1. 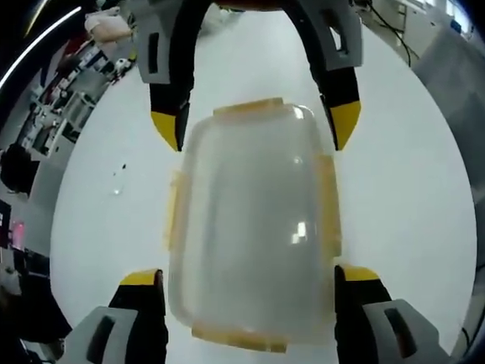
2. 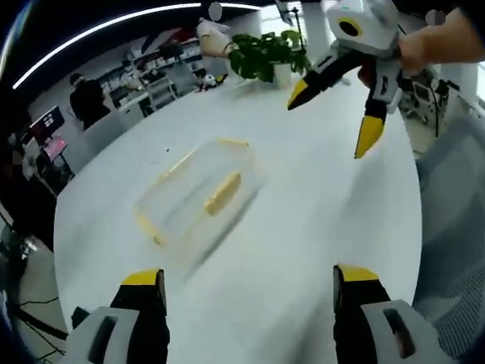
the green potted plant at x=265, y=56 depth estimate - 583 mm
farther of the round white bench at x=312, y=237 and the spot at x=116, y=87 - The spot at x=116, y=87
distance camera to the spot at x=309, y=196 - 253 mm
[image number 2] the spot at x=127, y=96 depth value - 3261 mm
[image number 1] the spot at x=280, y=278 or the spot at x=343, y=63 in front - The spot at x=343, y=63
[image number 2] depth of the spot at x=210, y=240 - 234 mm
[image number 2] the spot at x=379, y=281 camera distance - 60 mm
